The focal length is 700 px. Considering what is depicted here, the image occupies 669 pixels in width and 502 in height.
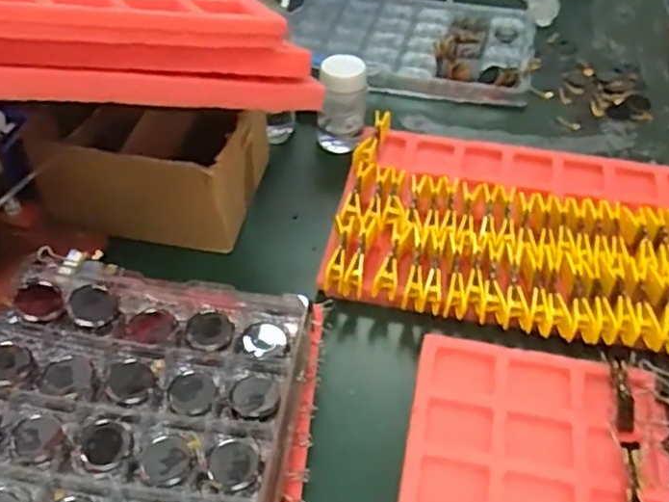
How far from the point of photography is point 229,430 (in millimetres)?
598

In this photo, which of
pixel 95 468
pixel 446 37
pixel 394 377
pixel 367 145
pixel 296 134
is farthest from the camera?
pixel 446 37

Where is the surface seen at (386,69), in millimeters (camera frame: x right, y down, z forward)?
(90, -316, 1238)

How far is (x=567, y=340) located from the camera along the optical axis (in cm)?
78.6

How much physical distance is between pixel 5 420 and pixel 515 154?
0.780m

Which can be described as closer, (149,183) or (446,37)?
(149,183)

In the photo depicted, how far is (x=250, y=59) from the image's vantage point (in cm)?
70.1

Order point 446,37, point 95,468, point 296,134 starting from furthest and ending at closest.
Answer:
point 446,37 > point 296,134 > point 95,468

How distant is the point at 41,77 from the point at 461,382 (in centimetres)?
51.1

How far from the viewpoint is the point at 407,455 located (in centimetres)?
68.4

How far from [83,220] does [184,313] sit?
0.911 feet

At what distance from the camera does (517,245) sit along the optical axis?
855 millimetres

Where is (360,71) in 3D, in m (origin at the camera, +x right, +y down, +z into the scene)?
(0.036, -0.252, 0.999)

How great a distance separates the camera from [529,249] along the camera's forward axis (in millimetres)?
852

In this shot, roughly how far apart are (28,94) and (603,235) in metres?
0.658

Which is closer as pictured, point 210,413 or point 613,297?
point 210,413

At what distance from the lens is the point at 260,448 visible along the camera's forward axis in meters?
0.585

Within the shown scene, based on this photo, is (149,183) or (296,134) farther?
(296,134)

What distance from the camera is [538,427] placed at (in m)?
0.712

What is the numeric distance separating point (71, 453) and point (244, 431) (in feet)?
0.481

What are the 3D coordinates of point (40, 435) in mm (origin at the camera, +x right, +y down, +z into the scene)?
(-254, 159, 592)

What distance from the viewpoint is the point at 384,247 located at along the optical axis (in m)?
0.903

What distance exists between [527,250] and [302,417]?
0.355 metres
